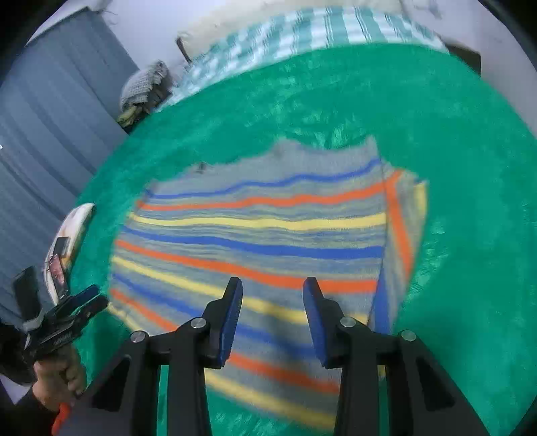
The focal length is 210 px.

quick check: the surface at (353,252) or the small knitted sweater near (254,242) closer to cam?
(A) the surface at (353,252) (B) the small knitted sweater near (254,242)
A
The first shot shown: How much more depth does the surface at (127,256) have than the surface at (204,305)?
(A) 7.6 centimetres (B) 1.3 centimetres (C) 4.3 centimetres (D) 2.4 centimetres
A
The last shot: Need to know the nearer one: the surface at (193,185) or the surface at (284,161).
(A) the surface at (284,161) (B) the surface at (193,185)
A
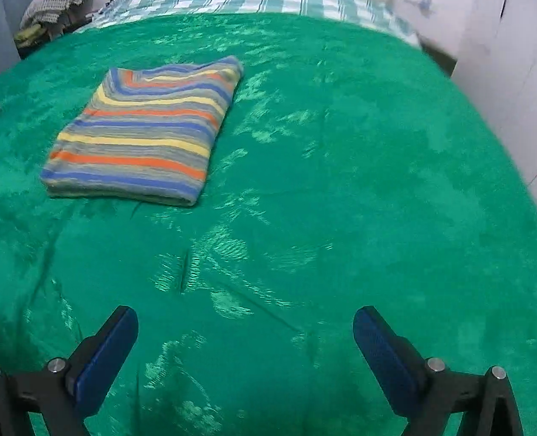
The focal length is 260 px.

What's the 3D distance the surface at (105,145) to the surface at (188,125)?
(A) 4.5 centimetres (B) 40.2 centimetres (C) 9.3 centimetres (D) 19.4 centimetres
C
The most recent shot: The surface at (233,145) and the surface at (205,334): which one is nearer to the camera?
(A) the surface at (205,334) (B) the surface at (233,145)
A
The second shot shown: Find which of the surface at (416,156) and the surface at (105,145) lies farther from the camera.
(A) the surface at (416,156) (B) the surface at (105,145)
A
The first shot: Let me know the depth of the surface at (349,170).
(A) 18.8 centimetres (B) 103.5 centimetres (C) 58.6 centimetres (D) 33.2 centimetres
A
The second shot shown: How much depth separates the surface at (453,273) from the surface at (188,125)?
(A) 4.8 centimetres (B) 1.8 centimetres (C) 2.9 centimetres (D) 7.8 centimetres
A
